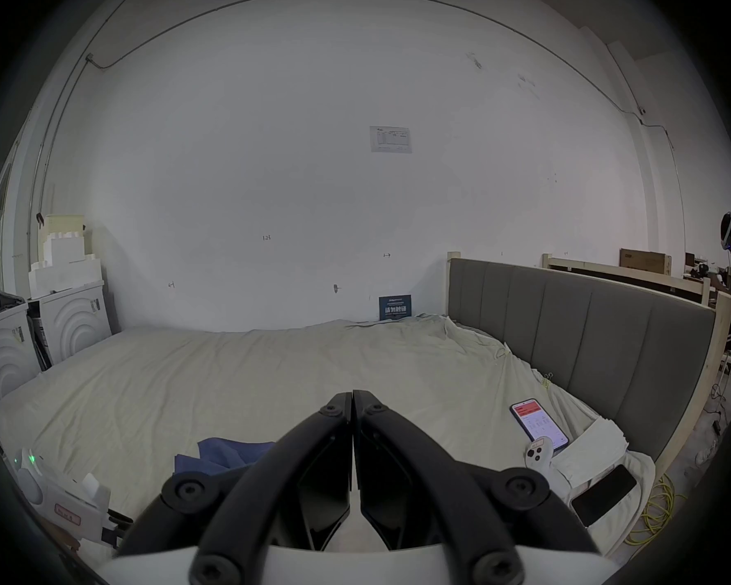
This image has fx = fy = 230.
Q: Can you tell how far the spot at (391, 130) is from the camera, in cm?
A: 105.7 cm
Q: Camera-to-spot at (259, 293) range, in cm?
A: 112.5 cm
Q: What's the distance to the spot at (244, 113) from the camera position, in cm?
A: 92.3 cm
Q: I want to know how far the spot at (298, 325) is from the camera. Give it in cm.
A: 118.0 cm
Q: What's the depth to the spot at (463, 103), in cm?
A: 106.0 cm
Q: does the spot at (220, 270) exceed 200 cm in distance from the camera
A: no
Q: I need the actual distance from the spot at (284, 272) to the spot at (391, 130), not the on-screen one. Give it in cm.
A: 95.0 cm
